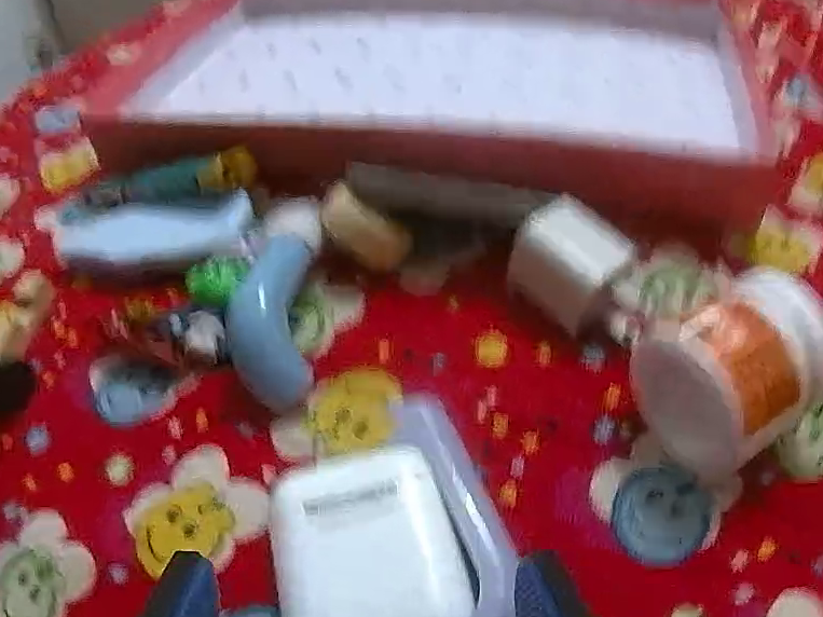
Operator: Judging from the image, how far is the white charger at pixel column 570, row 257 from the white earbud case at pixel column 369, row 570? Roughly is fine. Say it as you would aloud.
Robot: ten centimetres
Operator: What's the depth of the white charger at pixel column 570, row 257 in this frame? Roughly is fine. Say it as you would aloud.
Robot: eighteen centimetres
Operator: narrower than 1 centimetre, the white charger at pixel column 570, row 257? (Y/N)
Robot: N
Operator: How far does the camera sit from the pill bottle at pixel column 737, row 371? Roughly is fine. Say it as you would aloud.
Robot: thirteen centimetres
